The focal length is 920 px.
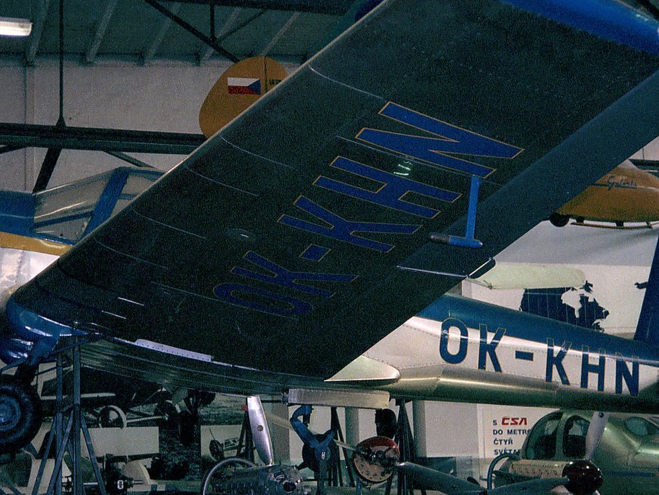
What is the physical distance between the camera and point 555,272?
13163 mm

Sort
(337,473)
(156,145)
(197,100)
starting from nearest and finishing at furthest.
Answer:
(337,473) → (156,145) → (197,100)

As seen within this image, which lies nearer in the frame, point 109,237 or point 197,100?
point 109,237

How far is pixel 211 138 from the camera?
10.2ft

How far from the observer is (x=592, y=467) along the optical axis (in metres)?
7.30

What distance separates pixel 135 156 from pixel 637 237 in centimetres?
900

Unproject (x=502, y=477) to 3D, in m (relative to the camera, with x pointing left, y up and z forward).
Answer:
(-1.89, -2.51, 10.05)

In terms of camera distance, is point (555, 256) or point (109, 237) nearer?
point (109, 237)

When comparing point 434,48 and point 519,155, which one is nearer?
point 434,48

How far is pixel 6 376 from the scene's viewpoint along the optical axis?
5043 mm

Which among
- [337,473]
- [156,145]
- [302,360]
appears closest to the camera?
[302,360]

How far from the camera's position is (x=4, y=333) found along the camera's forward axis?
5.23 metres

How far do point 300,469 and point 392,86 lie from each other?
8.78 ft

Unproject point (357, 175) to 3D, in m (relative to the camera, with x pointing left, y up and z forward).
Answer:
(-0.09, 0.25, 3.19)

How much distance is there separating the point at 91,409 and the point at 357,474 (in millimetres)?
4922

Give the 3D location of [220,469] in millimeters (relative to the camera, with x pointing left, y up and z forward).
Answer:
(624, -1263, 5191)

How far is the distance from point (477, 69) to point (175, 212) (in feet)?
4.67

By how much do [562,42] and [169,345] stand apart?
3035mm

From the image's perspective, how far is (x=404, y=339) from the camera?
6.01 meters

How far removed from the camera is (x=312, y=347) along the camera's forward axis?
473cm

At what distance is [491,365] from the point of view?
20.4ft

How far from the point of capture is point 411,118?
286 centimetres

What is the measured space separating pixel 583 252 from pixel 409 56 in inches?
584
